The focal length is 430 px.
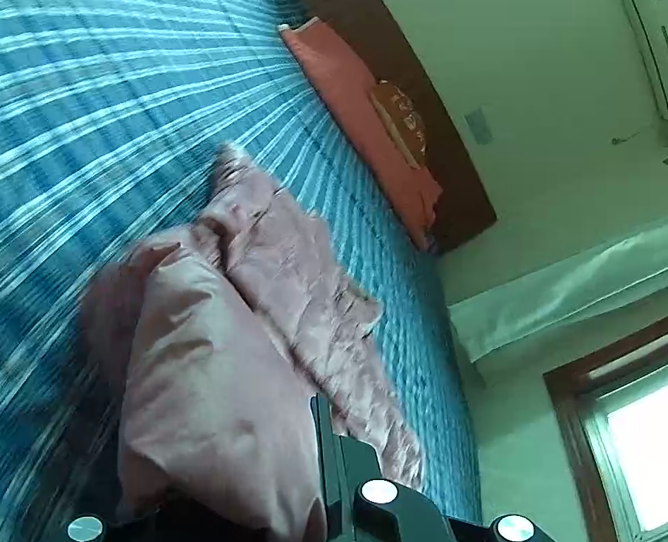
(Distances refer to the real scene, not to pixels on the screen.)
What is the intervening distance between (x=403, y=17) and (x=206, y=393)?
181.0 cm

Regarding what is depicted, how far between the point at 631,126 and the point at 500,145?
2.395ft

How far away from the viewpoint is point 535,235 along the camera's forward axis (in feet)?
5.596

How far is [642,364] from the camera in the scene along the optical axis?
1065 millimetres

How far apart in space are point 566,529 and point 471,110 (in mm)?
1583

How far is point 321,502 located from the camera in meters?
0.075

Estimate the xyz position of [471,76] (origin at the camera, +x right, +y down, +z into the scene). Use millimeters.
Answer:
(584, -821, 1642)

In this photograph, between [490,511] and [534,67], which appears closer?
[490,511]

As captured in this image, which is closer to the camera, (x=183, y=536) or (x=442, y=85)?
(x=183, y=536)

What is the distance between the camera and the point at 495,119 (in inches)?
68.17

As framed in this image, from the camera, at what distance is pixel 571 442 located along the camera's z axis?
100.2 cm

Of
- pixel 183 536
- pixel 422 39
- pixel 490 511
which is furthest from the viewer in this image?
pixel 422 39

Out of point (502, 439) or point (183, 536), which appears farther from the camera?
point (502, 439)

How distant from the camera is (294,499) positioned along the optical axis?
0.072 metres

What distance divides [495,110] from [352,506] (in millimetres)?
1926

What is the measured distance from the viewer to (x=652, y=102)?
1600 mm

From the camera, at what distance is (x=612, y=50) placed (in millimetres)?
1509

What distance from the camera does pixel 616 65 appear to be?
1544 millimetres

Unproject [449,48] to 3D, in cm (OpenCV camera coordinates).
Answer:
(48.5, -91.5, 158.5)

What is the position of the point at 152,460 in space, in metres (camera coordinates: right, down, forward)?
(-0.031, 0.032, 0.065)

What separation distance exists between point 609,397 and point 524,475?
14.89 inches

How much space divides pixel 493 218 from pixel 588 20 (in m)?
1.070

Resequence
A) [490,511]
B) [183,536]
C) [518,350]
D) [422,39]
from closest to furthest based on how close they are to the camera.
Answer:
[183,536]
[490,511]
[518,350]
[422,39]
